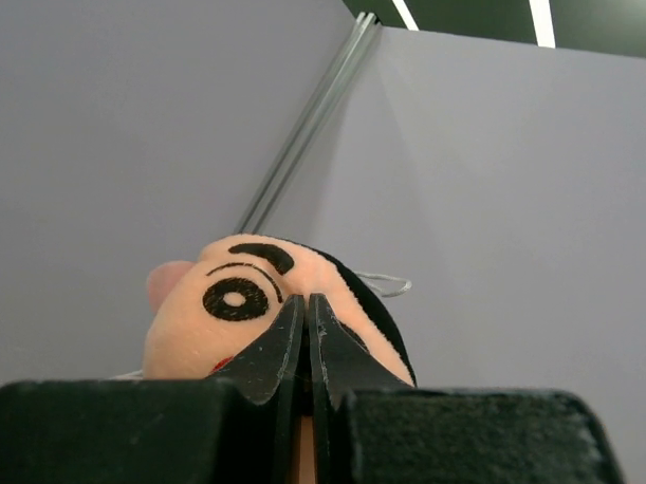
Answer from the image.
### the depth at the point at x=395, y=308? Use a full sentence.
The z-distance from the camera to the point at x=395, y=308 is 53.2 cm.

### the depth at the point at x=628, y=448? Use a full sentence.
The z-distance from the camera to the point at x=628, y=448 is 36.3 cm.

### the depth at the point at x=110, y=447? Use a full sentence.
The z-distance from the camera to the point at x=110, y=447 is 3.1 cm.

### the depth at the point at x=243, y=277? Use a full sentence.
The z-distance from the camera to the point at x=243, y=277 is 15.3 cm.

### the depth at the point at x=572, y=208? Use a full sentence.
The z-distance from the camera to the point at x=572, y=208 is 44.0 cm.

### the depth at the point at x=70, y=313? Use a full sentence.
The z-distance from the camera to the point at x=70, y=313 is 56.7 cm.

